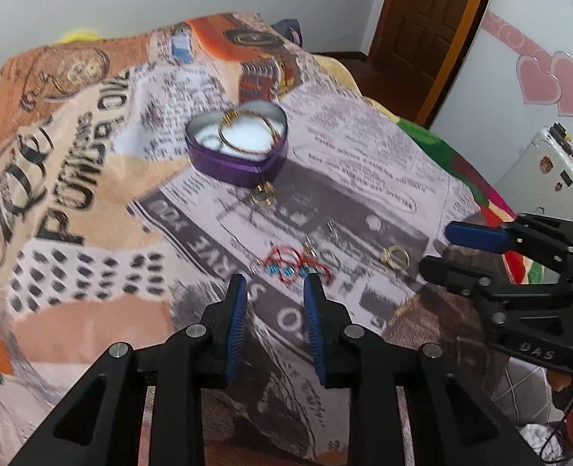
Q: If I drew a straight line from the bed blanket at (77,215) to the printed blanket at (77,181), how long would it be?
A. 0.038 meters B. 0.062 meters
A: A
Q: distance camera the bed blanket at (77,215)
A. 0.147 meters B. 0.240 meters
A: A
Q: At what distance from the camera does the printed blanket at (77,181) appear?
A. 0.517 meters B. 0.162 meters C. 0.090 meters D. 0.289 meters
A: B
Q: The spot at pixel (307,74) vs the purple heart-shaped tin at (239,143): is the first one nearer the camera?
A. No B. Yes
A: A
